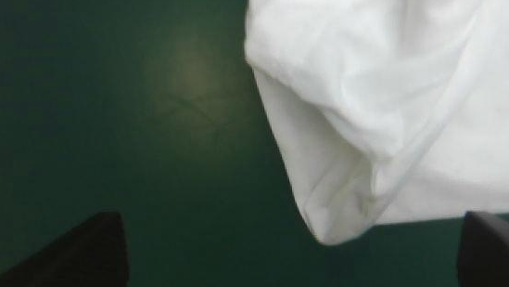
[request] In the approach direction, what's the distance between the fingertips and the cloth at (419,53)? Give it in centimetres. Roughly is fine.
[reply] ~7 cm
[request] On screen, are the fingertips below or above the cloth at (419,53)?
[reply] below
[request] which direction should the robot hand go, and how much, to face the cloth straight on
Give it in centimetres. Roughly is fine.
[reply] right by 5 cm, then up by 4 cm
